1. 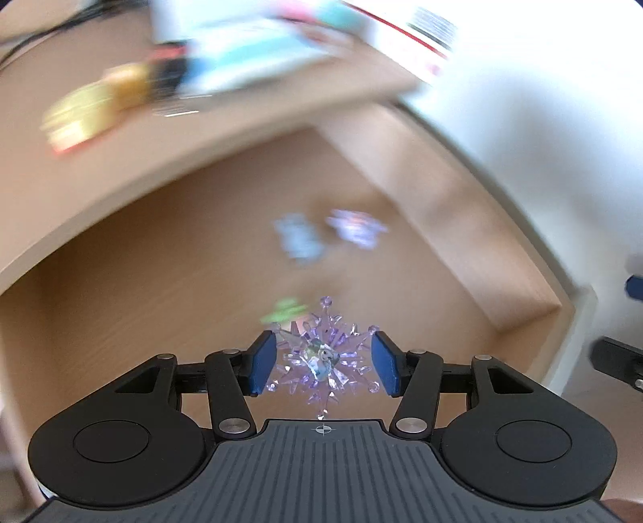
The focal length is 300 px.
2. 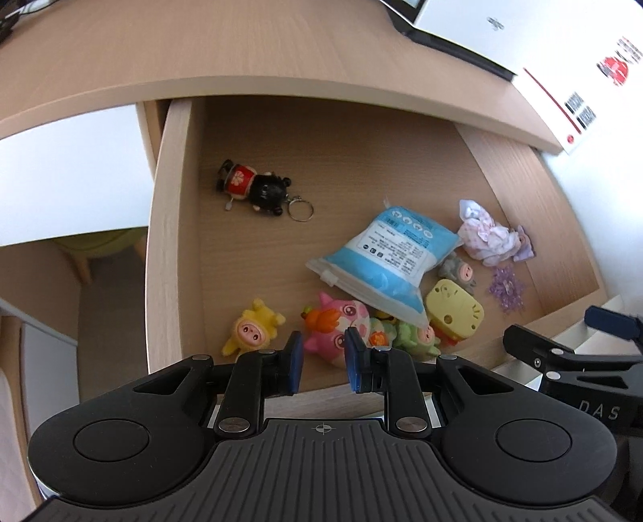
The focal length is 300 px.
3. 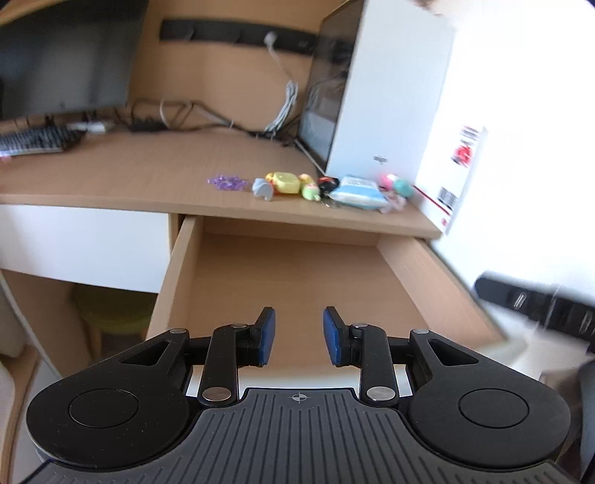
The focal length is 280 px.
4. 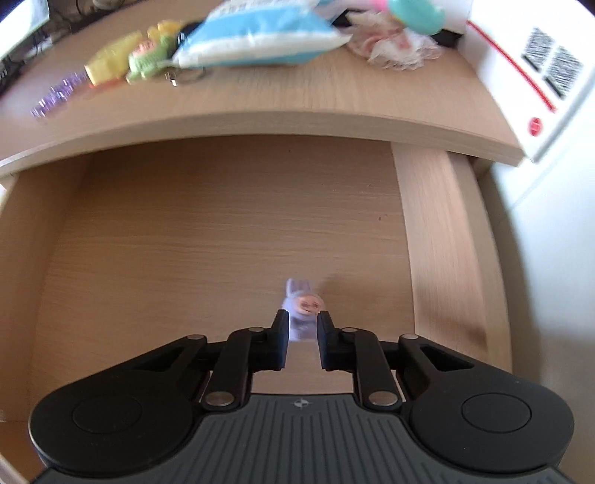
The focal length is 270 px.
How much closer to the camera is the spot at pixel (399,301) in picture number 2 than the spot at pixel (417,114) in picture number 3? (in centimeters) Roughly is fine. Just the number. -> 28
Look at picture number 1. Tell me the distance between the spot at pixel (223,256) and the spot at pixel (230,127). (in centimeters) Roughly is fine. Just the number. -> 12
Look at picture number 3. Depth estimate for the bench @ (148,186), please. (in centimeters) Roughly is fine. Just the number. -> 38
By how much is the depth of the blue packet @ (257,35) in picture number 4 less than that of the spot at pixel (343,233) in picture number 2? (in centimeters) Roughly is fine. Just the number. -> 15
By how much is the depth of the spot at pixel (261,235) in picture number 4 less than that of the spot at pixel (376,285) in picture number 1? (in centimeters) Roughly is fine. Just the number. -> 4
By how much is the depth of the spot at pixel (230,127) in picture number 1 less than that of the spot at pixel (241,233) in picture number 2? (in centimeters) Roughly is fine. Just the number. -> 6
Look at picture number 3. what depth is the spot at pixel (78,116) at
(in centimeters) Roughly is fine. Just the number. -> 61
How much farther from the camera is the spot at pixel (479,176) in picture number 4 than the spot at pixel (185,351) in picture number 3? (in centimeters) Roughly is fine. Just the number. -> 9
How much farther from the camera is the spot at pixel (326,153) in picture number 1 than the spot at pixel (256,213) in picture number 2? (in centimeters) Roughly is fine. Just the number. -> 9
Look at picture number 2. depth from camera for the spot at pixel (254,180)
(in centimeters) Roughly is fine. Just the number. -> 22
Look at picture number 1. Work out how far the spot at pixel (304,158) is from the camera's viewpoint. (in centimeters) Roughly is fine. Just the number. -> 32
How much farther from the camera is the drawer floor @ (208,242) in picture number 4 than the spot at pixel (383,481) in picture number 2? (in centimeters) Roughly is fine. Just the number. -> 18
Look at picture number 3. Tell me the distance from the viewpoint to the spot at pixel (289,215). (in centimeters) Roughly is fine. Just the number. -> 39
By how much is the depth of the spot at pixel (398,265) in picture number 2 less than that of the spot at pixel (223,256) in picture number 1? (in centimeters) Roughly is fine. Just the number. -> 6
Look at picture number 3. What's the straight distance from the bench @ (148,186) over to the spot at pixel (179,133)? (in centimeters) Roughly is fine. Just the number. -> 44
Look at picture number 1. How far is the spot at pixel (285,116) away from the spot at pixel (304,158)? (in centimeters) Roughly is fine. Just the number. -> 13
